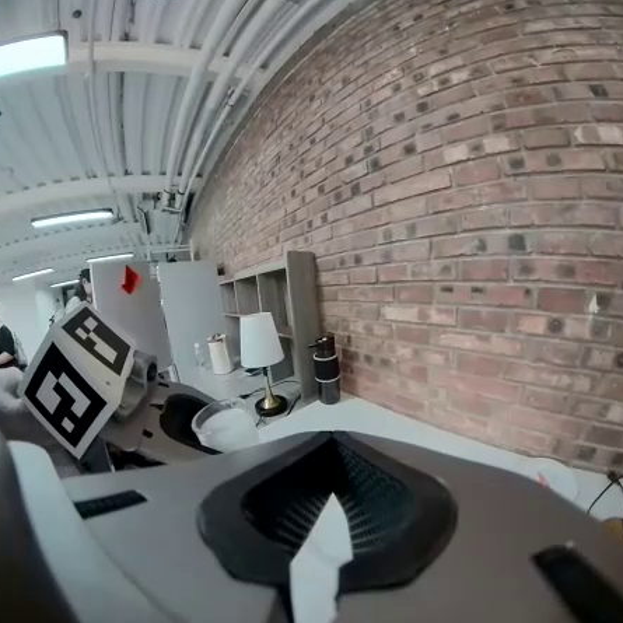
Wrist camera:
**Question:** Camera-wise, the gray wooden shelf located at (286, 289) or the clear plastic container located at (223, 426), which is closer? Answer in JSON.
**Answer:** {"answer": "clear plastic container"}

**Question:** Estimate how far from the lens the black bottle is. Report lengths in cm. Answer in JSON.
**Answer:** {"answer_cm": 74.1}

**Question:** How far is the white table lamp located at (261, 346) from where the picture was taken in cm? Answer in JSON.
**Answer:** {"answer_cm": 70.8}

